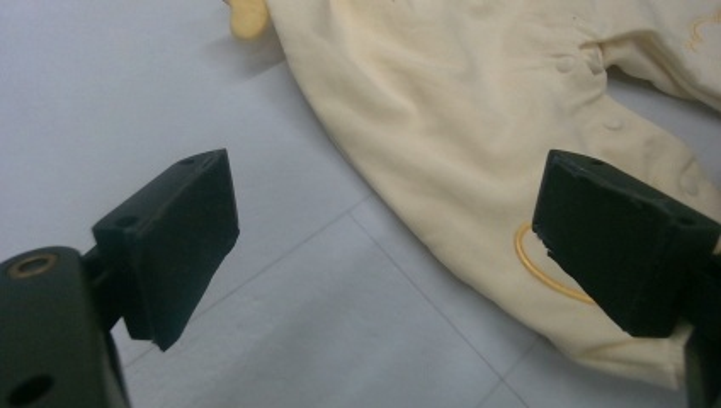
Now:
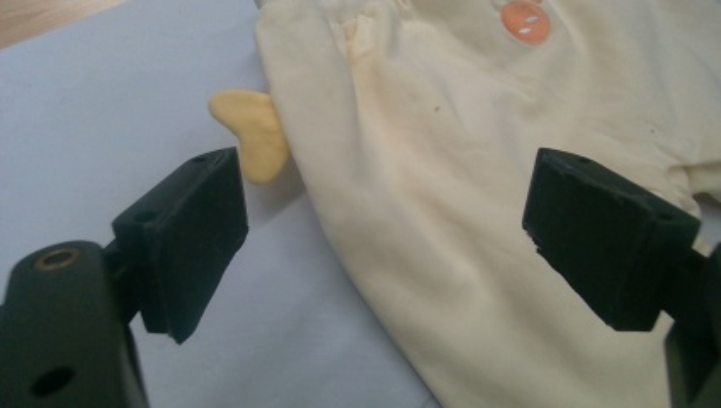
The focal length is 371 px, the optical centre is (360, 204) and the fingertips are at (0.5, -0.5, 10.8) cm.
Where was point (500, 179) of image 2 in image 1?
[440, 46]
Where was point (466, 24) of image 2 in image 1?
out of view
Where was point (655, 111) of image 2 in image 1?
[579, 4]
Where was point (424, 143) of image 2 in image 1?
[382, 25]
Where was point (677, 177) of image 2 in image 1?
[590, 49]
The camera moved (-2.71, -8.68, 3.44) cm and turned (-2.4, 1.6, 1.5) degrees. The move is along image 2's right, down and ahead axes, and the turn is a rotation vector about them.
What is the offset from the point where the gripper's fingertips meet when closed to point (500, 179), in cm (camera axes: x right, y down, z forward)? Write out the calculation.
Same point in image 1: (440, 46)
Lens distortion: small
Without the rotation = (440, 46) rotated by (2.4, -1.6, -1.5) degrees = (426, 26)
Disparity in y = 26 - 179 = -153 px
Pixels from centre = 26 - 204 = -178 px
Depth = (focal length * move down - pixels from centre * move ahead) / disparity = (371 * (-8.68) - (-178) * 3.44) / (-153) = (-3220.28 - (-612.32)) / (-153) = -2607.96 / (-153) = 17.0 cm
Right of the camera = (x - centre x) * depth / focal length = (500 - 360) * 17.0 / 371 = 6.4 cm
Down from the camera = (y - centre y) * depth / focal length = (179 - 204) * 17.0 / 371 = -1.1 cm
Offset = (right, down, depth) - fingertips = (6.4, -1.1, 17.0) - (0.5, -0.5, 10.8) = (5.9, -0.6, 6.2) cm
Is that point where the fingertips would close? no
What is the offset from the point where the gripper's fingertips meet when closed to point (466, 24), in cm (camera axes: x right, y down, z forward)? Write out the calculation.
Same point in image 1: out of view, so can't triangulate
Estimated depth ≈ 22.2 cm
Right of the camera = (x - centre x) * depth / focal length = (466 - 360) * 22.2 / 371 = 6.3 cm
Down from the camera = (y - centre y) * depth / focal length = (24 - 204) * 22.2 / 371 = -10.8 cm
Offset = (right, down, depth) - fingertips = (6.3, -10.8, 22.2) - (0.5, -0.5, 10.8) = (5.8, -10.3, 11.4) cm
Is that point where the fingertips would close? no
